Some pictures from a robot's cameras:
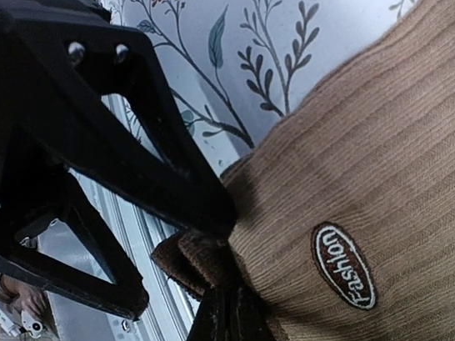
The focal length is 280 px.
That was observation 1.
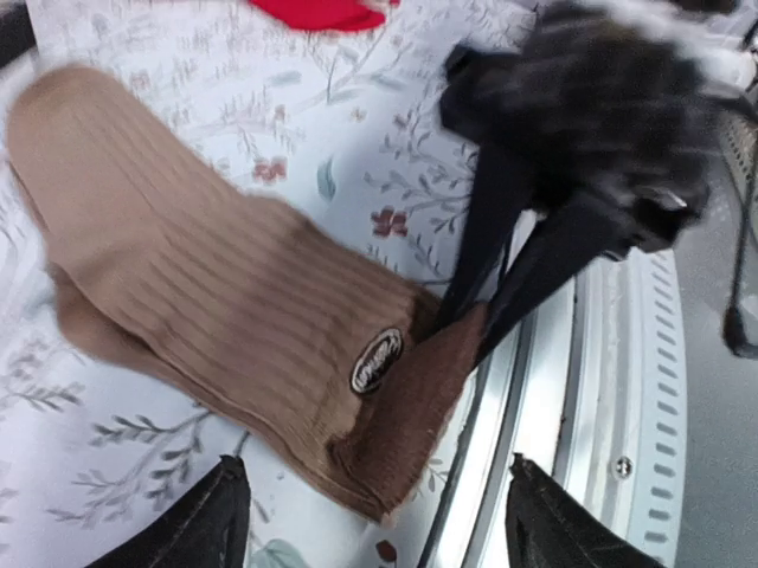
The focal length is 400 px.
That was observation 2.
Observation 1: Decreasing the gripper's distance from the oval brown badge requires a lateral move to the right.
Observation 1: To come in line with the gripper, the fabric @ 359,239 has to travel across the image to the left.
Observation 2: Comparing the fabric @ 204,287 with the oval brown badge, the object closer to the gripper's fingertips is the oval brown badge.
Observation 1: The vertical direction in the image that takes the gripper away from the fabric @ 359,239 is down.
